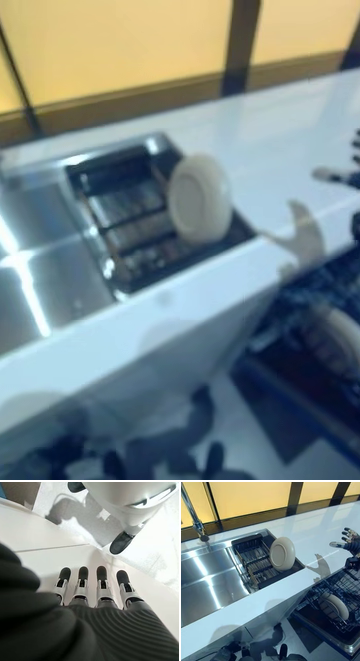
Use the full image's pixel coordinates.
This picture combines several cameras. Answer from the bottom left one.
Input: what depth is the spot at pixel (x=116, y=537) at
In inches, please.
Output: about 20.7 inches
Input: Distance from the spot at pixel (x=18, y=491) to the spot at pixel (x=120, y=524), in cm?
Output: about 52.5 centimeters
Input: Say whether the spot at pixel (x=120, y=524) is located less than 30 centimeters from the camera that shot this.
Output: no
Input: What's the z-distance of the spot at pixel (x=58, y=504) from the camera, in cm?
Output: about 54.0 centimeters
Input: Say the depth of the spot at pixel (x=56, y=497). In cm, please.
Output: about 53.4 centimeters
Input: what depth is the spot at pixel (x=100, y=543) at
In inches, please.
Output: about 21.7 inches
